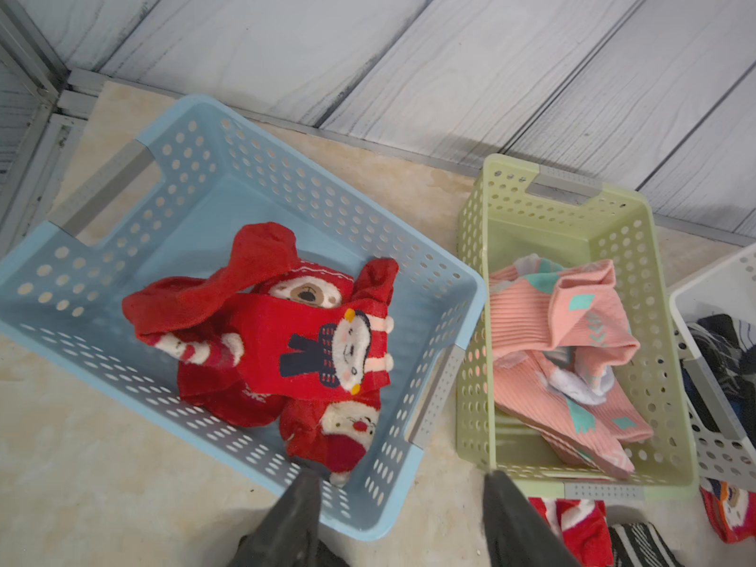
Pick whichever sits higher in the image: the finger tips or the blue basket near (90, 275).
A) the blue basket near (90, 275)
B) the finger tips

A

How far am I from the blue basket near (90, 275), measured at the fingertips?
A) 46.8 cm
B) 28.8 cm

B

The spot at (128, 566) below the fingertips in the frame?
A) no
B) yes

B

